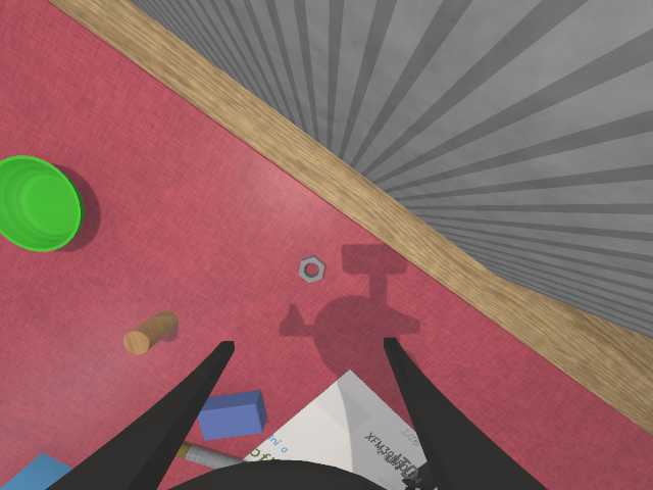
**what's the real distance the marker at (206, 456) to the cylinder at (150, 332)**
roughly 18.9cm

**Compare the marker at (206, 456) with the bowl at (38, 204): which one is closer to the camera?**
the bowl

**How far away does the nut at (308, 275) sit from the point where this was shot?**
roughly 25.1cm

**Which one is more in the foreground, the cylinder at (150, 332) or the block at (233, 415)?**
the cylinder

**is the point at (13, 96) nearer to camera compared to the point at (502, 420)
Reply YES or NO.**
YES

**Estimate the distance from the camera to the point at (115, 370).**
roughly 27.8cm

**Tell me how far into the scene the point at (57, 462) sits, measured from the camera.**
roughly 29.8cm

